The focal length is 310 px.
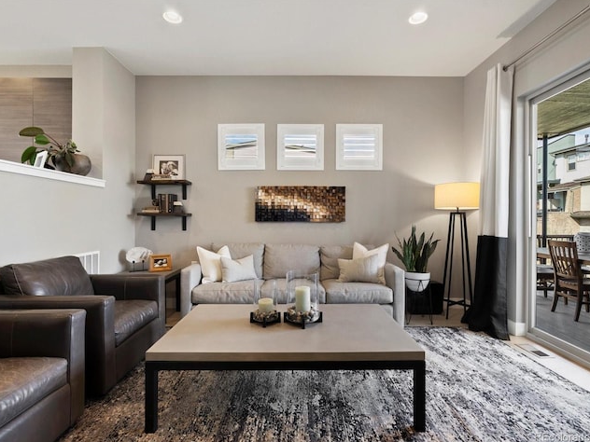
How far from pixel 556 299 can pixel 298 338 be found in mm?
2507

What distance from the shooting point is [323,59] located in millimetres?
3438

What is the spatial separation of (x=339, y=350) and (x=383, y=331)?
409mm

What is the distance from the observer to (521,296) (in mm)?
2979

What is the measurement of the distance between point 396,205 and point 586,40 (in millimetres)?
2189

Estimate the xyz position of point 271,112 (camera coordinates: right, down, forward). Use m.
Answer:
(-0.30, -1.38, 3.88)

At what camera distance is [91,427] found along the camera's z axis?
1624mm

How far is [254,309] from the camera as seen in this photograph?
7.32 feet

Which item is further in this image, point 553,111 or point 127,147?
point 127,147

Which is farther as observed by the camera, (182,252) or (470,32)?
(182,252)

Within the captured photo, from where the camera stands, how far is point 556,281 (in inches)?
107

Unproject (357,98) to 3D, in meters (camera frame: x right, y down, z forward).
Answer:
(0.79, -1.57, 3.90)

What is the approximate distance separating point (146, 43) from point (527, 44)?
3706mm

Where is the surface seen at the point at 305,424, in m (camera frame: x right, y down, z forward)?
(0.06, 1.10, 1.64)

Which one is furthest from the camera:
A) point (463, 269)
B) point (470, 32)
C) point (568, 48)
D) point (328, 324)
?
point (463, 269)

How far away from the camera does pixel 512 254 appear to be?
2.99m

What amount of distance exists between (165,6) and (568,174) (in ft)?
12.1

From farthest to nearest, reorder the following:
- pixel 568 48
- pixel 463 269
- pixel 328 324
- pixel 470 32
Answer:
1. pixel 463 269
2. pixel 470 32
3. pixel 568 48
4. pixel 328 324

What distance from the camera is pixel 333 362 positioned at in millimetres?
1576

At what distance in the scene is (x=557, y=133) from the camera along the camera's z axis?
2730 millimetres

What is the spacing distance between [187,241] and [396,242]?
2674 millimetres

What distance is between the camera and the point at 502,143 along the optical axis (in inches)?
117
